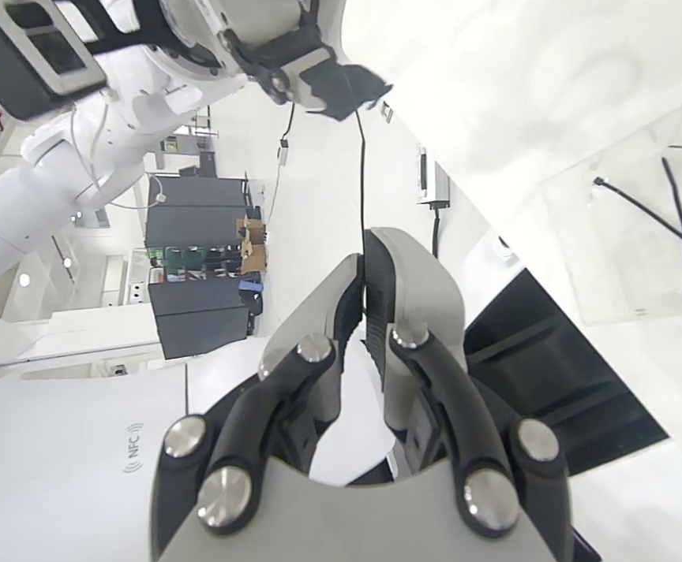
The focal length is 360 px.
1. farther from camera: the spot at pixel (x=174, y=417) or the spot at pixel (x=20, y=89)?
the spot at pixel (x=174, y=417)
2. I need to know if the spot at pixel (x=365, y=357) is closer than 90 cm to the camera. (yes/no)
yes
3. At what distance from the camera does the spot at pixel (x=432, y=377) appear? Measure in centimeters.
7.3 cm
